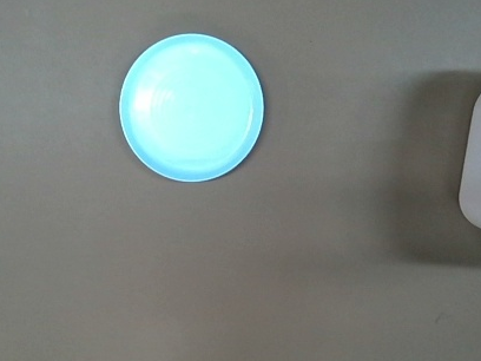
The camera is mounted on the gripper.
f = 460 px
depth to the light blue plate: 23.4 inches.
width across the light blue plate: 7.3 inches.
